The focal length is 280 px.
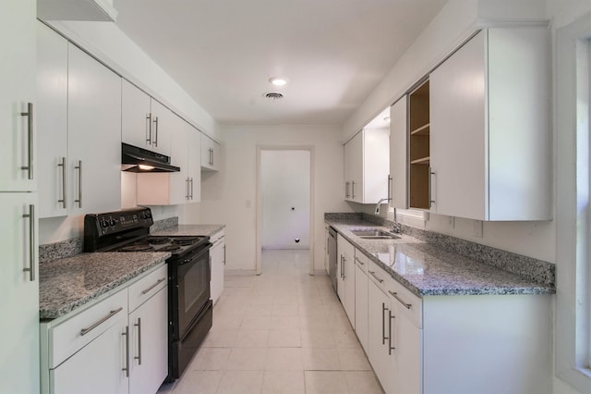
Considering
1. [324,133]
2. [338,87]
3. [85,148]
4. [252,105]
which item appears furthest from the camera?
[324,133]

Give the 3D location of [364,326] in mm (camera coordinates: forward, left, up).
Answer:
(2203, -539, -1008)

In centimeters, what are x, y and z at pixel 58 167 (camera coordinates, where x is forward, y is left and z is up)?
(137, 116, 14)

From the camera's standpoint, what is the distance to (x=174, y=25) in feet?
6.03

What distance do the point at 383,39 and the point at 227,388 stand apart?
8.73ft

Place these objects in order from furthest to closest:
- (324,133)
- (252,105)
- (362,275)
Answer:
(324,133), (252,105), (362,275)

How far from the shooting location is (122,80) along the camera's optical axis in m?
1.89

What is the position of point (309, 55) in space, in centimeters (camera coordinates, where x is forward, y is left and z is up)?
(224, -11, 112)

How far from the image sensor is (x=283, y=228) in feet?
22.6

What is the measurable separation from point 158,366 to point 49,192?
121cm

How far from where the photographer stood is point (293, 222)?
22.7 ft

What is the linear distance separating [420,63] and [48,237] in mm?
2561

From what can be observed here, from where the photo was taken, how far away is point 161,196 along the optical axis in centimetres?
267

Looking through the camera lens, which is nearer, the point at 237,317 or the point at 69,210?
the point at 69,210

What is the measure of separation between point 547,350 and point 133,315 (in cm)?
202

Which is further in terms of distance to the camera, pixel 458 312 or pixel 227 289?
pixel 227 289

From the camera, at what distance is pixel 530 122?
1.32 meters

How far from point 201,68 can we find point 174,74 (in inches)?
12.4

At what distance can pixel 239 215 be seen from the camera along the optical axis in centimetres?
458

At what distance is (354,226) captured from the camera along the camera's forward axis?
11.9 ft

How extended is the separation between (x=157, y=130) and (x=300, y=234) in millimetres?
4909

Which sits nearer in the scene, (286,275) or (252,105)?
(252,105)

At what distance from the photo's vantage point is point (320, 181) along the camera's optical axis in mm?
4586
